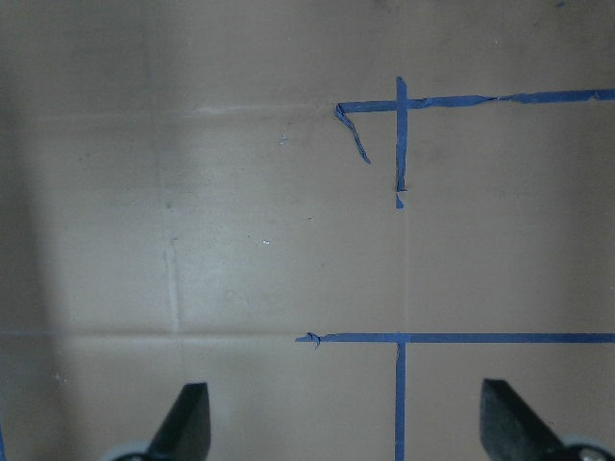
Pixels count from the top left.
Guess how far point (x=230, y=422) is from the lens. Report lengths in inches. 20.3 in.
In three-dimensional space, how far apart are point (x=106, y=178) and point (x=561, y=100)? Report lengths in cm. 46.5 cm.
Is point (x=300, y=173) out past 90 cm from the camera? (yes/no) No.
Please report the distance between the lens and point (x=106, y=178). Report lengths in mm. 479 mm.
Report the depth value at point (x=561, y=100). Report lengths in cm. 42.2 cm.
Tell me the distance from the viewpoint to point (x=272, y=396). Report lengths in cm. 50.5 cm.
